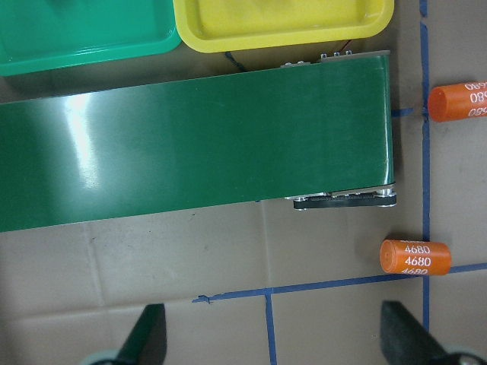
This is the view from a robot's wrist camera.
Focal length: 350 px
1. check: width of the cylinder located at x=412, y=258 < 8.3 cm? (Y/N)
Y.
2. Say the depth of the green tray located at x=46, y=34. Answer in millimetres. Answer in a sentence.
Looking through the camera, the green tray located at x=46, y=34 is about 445 mm away.
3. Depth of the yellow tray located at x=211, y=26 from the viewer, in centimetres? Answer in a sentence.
Relative to the camera, the yellow tray located at x=211, y=26 sits at a depth of 45.0 cm.
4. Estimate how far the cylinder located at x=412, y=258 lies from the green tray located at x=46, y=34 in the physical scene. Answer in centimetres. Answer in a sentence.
From the green tray located at x=46, y=34 to the cylinder located at x=412, y=258 it is 56.3 cm.
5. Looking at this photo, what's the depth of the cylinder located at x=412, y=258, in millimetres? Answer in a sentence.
Seen from the camera, the cylinder located at x=412, y=258 lies at a depth of 480 mm.
